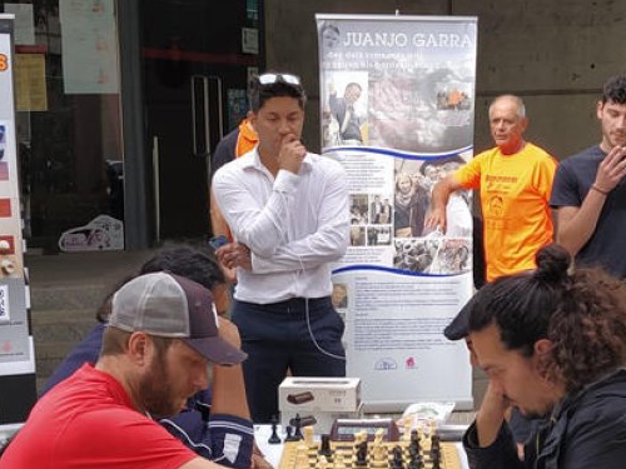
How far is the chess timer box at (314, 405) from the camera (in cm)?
283.6
